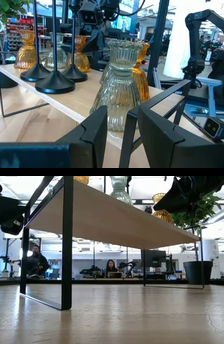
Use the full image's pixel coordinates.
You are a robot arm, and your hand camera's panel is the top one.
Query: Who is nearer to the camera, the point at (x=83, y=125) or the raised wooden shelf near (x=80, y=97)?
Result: It's the point at (x=83, y=125).
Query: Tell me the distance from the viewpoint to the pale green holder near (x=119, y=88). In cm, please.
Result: Close to 15.9 cm.
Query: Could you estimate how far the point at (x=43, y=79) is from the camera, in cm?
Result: Estimated at 26.7 cm.
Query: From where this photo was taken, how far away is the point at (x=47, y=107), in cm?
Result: Estimated at 57.1 cm.
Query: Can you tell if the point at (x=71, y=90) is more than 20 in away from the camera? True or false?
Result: false
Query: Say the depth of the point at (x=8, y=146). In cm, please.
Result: Close to 3.5 cm.
